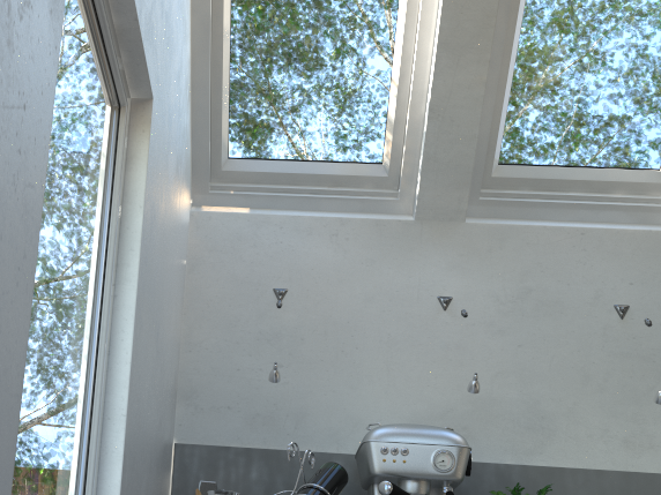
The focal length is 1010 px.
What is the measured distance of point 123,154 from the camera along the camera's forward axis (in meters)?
2.50

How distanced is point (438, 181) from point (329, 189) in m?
0.40

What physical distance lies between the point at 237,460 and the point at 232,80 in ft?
4.50

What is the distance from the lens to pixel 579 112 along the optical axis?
12.6 ft

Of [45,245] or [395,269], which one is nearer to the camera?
[45,245]

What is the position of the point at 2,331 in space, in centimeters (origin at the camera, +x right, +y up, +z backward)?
(-40, -10, -120)

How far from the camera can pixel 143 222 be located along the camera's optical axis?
8.16ft

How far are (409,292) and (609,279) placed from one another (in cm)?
70

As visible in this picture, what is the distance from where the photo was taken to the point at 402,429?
3.12 meters

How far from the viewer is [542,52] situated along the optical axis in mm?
3757

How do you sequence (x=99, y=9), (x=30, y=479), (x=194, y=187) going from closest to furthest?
(x=30, y=479) < (x=99, y=9) < (x=194, y=187)

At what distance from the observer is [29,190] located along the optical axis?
1327 millimetres

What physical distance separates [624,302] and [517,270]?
379mm

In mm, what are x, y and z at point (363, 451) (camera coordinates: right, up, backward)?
(102, -632, -3130)

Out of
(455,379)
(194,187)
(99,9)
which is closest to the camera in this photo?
(99,9)

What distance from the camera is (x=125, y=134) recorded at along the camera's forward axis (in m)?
2.52

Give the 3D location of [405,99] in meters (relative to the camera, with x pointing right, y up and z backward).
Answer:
(0.26, 0.51, -3.77)

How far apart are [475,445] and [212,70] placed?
1600mm

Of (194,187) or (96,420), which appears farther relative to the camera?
(194,187)

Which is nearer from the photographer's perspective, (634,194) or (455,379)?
(455,379)

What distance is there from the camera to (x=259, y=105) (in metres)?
3.80

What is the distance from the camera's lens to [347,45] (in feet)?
12.2

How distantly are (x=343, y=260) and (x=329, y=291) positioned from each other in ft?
0.43
